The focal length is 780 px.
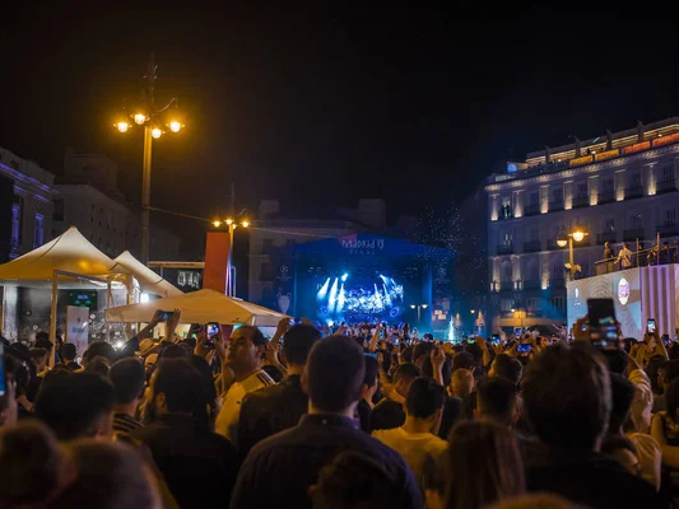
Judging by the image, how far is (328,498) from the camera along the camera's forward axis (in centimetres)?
254

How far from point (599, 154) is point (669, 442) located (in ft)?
173

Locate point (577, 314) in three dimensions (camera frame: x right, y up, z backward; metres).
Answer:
(9.45, -2.40, -31.01)

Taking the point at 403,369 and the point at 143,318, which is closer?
the point at 403,369

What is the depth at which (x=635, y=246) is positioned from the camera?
2058 inches

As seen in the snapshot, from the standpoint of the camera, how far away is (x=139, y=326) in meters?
16.4

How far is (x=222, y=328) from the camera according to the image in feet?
47.5

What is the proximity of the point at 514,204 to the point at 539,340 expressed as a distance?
4540 cm

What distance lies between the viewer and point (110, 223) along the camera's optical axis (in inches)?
2263

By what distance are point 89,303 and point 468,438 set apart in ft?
53.5

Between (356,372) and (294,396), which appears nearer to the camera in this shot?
(356,372)

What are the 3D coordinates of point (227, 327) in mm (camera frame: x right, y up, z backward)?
(-2168, -1417, -15150)

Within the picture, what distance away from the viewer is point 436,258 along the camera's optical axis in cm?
4926

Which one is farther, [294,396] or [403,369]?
[403,369]

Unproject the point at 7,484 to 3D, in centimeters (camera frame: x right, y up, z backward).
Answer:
(-79, -55, -186)

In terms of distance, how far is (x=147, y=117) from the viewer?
603 inches

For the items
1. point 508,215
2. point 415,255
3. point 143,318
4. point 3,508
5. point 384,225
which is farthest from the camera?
point 384,225

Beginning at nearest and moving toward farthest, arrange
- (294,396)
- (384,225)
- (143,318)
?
(294,396) → (143,318) → (384,225)

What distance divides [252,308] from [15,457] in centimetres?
1174

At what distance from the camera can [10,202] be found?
42041mm

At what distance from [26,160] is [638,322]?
34.9 m

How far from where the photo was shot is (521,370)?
731cm

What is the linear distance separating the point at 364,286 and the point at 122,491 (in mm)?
48950
